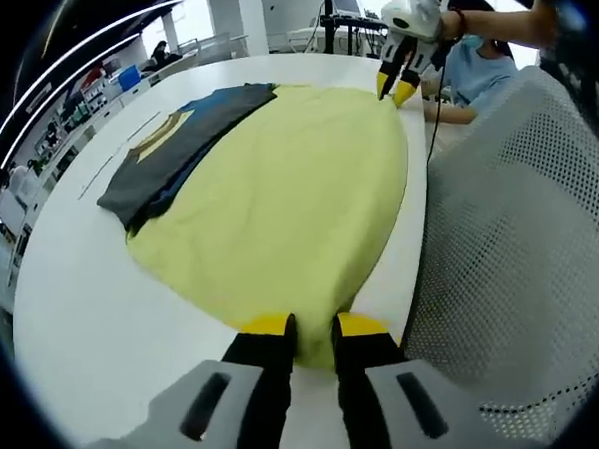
Determine whether the spot at pixel <285, 173> is positioned farther from the camera than the spot at pixel <269, 308>.
A) No
B) Yes
B
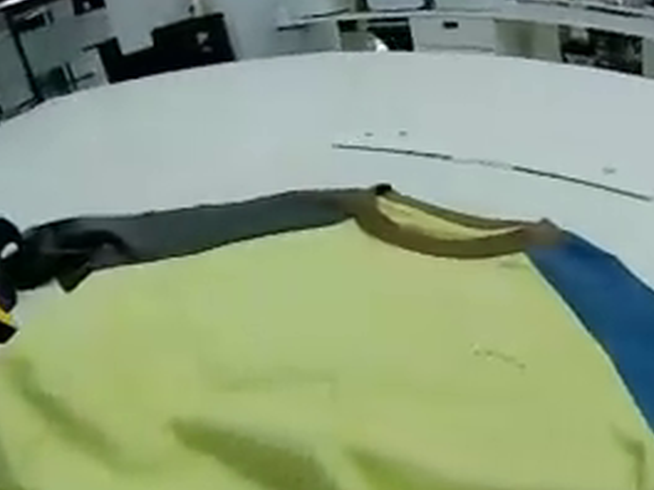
Determine whether the spot at pixel <402, 439> is positioned farther from the camera than the spot at pixel <459, 1>.
A) Yes
B) No
B
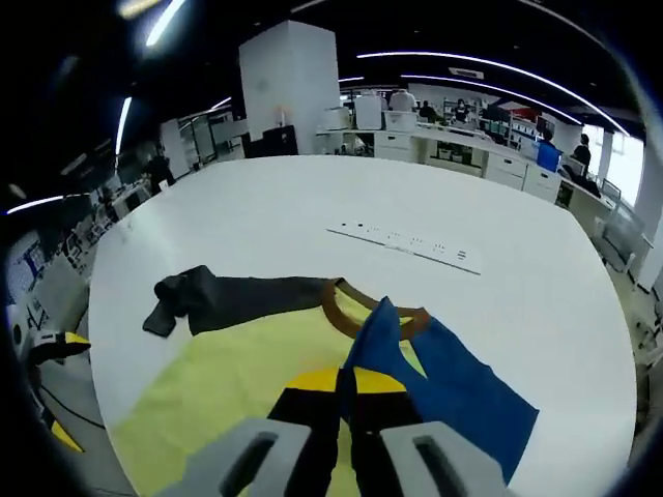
Determine whether the spot at pixel <413, 331> is positioned farther from the camera than the spot at pixel <249, 397>.
A) No
B) Yes
B
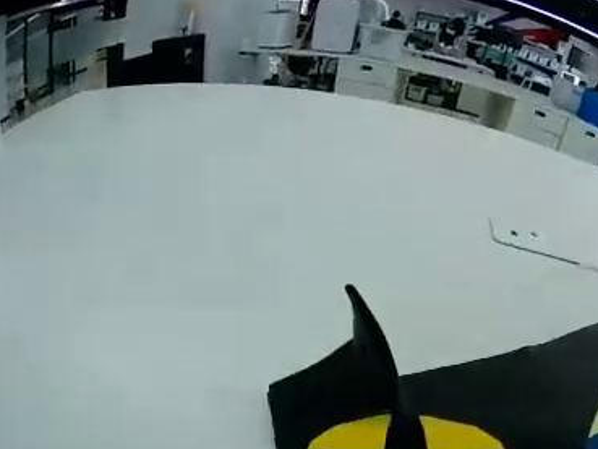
Determine whether the spot at pixel <229, 347> is positioned farther from the camera than the spot at pixel <461, 419>.
A) No
B) Yes
B
